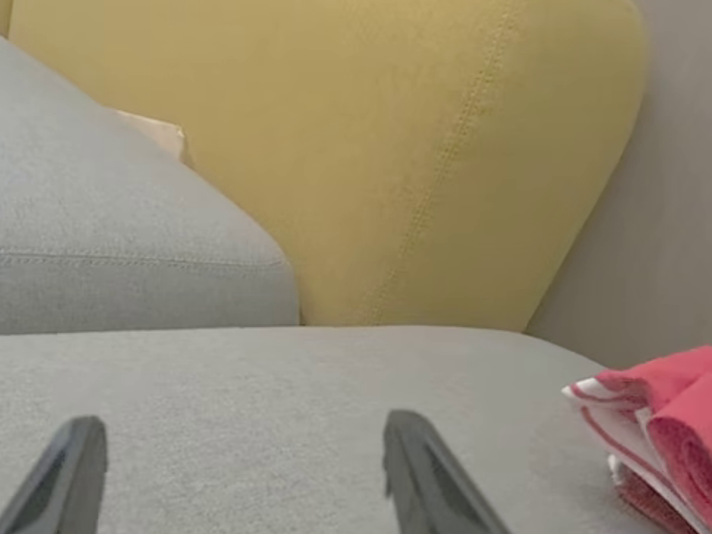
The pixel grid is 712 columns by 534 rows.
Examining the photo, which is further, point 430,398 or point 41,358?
point 430,398

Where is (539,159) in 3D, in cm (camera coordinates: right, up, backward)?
(17.5, 10.2, -75.9)

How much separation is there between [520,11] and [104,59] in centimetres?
68.8

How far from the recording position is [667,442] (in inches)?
12.67

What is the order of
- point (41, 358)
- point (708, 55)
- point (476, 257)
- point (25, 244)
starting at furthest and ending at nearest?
point (708, 55), point (476, 257), point (25, 244), point (41, 358)

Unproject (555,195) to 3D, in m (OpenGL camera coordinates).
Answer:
(0.204, 0.071, -0.807)

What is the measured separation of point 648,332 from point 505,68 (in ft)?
1.201

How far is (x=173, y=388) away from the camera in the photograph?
0.319 meters

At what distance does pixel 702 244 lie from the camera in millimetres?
839

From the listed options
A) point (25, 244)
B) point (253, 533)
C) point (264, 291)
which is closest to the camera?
point (253, 533)

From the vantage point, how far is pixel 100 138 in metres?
0.764

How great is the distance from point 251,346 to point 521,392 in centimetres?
18.9

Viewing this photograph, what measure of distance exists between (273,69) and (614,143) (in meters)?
0.377

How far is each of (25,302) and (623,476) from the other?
1.325ft

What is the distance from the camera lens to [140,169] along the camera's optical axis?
72.2 cm

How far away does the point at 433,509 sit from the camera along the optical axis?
0.084 metres

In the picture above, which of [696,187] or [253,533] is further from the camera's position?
[696,187]

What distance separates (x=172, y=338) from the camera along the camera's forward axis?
39.4 centimetres

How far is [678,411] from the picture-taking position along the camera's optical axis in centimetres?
32.1

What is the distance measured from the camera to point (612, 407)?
13.48 inches

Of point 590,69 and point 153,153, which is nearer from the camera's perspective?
point 590,69

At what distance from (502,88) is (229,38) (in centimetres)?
37.1

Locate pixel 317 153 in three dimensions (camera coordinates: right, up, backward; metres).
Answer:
(-0.043, 0.118, -0.781)
